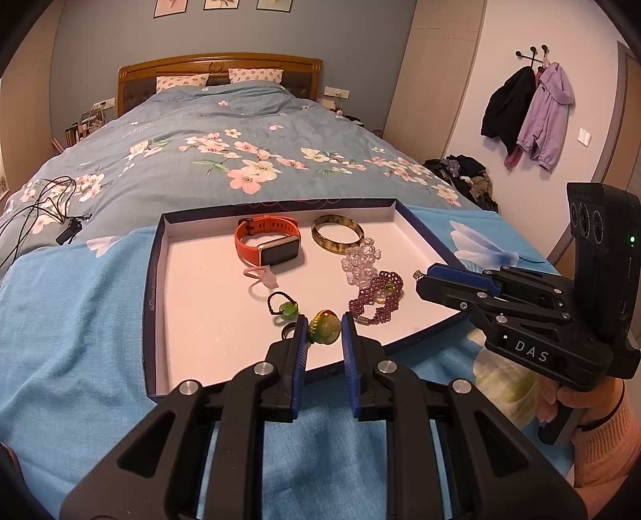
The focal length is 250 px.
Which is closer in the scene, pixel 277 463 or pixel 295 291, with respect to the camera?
pixel 277 463

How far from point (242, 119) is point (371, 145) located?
0.638 m

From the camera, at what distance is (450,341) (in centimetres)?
20.1

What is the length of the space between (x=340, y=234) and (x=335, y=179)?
1.127 ft

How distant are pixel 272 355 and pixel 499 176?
185.5 centimetres

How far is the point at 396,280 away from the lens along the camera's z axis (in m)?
0.239

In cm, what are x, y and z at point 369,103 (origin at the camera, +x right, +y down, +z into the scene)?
(47.1, -158.8, 215.3)

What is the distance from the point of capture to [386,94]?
211.8 centimetres

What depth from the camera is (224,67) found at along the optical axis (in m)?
1.414

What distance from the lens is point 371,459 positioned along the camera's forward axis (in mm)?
117

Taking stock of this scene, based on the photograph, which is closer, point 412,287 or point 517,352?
point 517,352

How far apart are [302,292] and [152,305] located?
127 mm

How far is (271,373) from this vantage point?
7.7 cm

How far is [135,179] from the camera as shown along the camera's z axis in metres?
0.388

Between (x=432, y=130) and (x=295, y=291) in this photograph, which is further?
(x=432, y=130)

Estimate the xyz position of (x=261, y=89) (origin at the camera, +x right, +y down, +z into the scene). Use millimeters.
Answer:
(-448, -1214, 1433)

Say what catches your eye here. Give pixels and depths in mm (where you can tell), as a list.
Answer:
- purple bead bracelet (376, 297)
- orange smartwatch (265, 244): 213 mm
- pink hair clip (261, 275): 211 mm
- tortoiseshell bangle (337, 234)
- light blue towel (71, 320)
- shallow box tray (154, 281): 163 mm

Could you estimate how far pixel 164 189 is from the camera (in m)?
0.382
